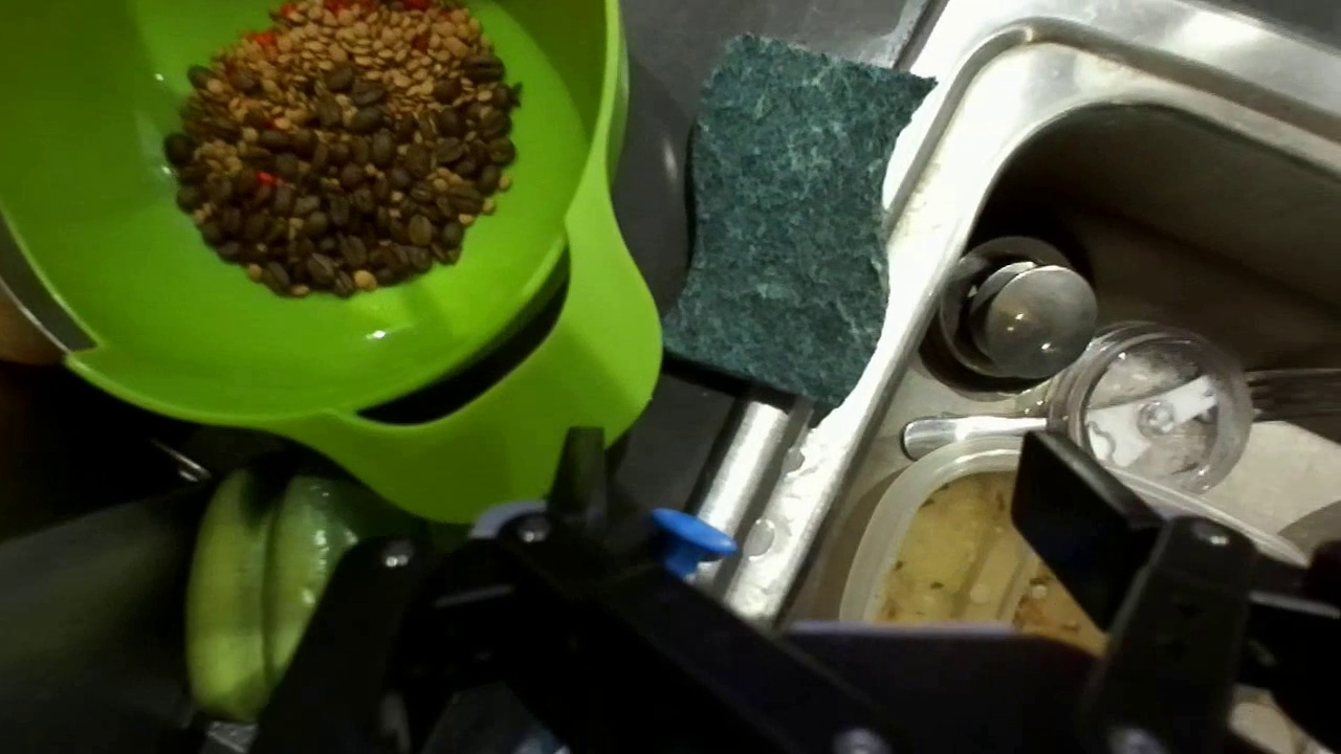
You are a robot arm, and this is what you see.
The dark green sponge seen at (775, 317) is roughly 6 cm across.
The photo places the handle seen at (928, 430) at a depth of 39 cm.
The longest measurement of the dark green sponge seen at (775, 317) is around 11 cm.
